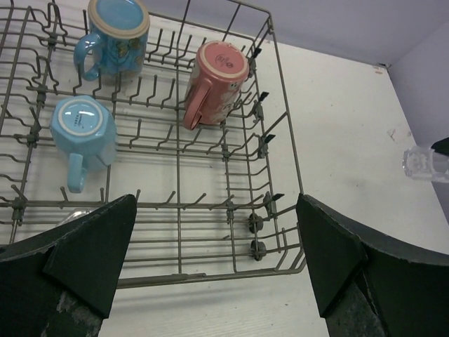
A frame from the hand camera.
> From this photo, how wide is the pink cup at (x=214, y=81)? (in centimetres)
8.3 centimetres
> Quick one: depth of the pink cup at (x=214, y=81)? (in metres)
0.406 metres
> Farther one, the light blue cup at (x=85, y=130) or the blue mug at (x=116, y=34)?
The blue mug
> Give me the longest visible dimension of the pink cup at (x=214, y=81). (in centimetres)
14.1 centimetres
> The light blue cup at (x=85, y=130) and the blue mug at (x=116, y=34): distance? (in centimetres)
15.6 centimetres
